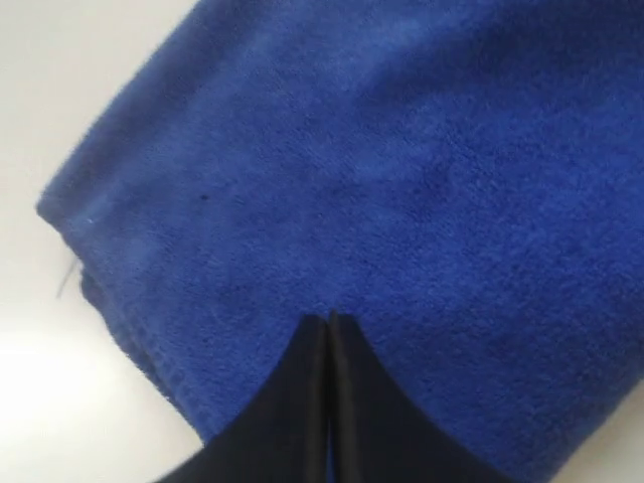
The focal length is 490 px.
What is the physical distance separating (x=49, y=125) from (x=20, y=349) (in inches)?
4.50

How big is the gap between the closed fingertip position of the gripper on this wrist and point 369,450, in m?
0.054

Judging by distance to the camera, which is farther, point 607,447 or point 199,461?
point 607,447

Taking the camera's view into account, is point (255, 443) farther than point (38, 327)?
No

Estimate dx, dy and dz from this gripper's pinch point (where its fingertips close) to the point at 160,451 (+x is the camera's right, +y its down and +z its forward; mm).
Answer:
(-68, 65, 89)

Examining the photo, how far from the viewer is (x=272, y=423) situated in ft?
0.239

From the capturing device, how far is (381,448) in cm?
6.6

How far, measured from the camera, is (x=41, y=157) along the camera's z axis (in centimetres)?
25.9

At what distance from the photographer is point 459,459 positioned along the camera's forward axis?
0.064 meters

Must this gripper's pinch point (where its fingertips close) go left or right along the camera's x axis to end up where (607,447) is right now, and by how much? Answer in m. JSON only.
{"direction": "right", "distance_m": 0.087}

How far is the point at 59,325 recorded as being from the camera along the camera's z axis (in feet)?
0.789

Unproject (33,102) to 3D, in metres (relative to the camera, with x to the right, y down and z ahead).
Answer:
(-0.153, -0.063, 0.269)

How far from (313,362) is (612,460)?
0.119 m

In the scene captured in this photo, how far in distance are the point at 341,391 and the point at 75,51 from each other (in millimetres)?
252

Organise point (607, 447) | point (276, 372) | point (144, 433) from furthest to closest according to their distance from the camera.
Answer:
point (144, 433) → point (607, 447) → point (276, 372)

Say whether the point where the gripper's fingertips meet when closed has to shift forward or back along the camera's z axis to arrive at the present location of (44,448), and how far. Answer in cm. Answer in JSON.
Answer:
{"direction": "forward", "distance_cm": 11.0}

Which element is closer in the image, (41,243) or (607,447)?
(607,447)

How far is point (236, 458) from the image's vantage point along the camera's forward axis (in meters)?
0.064

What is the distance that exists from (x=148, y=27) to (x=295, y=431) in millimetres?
231

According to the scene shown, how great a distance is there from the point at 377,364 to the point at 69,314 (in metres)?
0.198

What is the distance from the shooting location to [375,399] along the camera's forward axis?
0.079 metres

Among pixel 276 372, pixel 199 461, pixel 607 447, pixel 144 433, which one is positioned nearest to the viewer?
pixel 199 461

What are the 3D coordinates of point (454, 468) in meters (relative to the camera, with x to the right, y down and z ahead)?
(0.016, 0.031, 0.061)

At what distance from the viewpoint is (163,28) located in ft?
0.800

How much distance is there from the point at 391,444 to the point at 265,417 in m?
0.019

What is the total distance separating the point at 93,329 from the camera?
23.3 cm

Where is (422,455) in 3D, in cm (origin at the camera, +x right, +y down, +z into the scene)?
(1.3, 3.0, 6.4)
